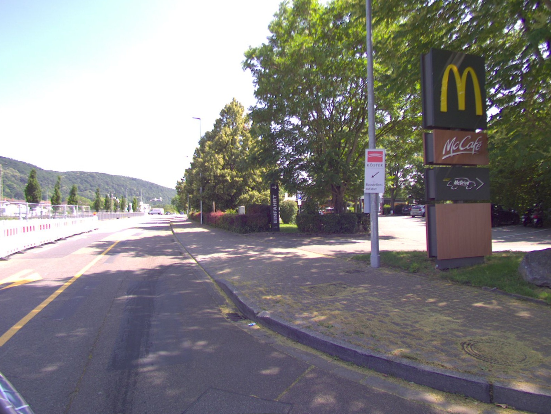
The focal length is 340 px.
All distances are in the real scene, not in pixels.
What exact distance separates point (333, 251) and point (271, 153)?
948cm

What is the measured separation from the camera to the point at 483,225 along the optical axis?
7.24 m

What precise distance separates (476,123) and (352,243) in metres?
7.83

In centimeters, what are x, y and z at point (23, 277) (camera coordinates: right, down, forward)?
(-607, 164, 810)

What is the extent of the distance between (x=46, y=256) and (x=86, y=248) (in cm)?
258

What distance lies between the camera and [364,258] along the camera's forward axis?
8.96 m

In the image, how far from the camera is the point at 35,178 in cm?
3591

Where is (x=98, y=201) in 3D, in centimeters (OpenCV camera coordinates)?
(-3287, -90, 6283)

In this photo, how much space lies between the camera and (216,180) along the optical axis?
30714mm

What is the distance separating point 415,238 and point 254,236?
8.15 meters

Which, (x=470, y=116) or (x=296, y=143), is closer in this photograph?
(x=470, y=116)

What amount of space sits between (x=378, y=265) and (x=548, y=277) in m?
3.18

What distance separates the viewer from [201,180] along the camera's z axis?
30.7 m

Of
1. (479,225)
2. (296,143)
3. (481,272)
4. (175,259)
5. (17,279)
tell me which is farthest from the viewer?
(296,143)

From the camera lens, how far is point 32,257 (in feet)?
38.8

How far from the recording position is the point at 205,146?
31968 millimetres

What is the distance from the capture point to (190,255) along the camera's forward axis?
12749 millimetres

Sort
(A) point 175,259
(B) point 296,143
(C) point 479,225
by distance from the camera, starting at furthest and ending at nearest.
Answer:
1. (B) point 296,143
2. (A) point 175,259
3. (C) point 479,225

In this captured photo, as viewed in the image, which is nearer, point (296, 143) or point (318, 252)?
point (318, 252)

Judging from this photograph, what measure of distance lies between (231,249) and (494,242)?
8752 millimetres

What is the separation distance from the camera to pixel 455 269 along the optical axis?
22.6ft

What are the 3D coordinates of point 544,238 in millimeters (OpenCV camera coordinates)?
(11143, 1270, 14545)
